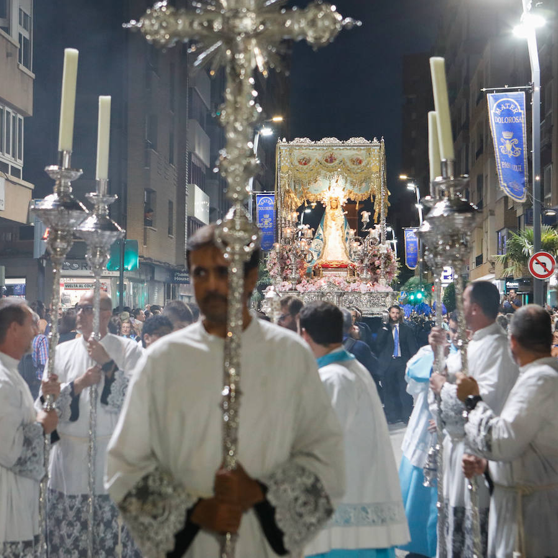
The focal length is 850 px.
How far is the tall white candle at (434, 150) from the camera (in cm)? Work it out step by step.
Endpoints: (432, 110), (435, 179)
Actual size ≈ 39.5 cm
Size in the image = √((435 − 432)² + (179 − 110)²) = 69 px
Distance = focal length × actual size / size in the image = 850 × 39.5 / 69 = 486.6 cm
